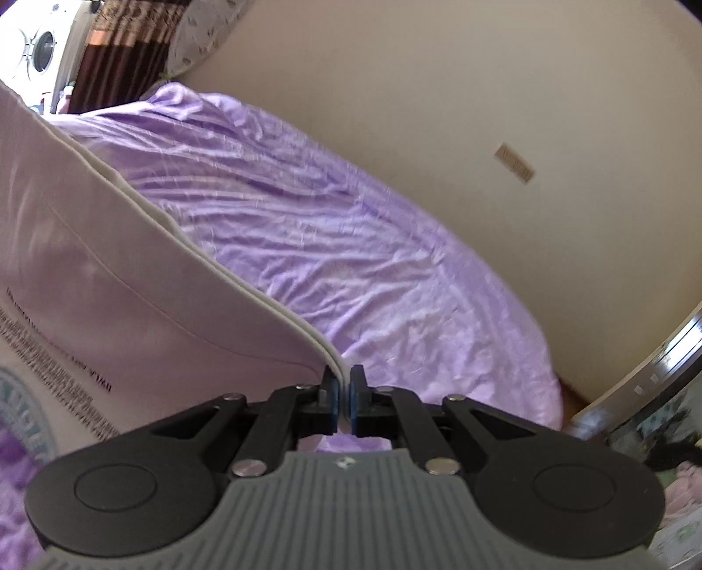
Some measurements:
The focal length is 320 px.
What is the depth value of pixel (356,33)? Round it. Answer: 135 centimeters.
What is the depth value of the wrinkled lilac sheet at (329,245)? Round it. Answer: 69 centimeters.
What is the depth value of pixel (441,46)? Round it. Answer: 129 centimeters.
What is the depth value of pixel (513,316)? Round it. Answer: 91 centimeters.
What is the depth value of pixel (485,282)? Round it. Answer: 94 centimeters.
What is the depth value of pixel (192,328)? Round it. Answer: 14 centimeters.
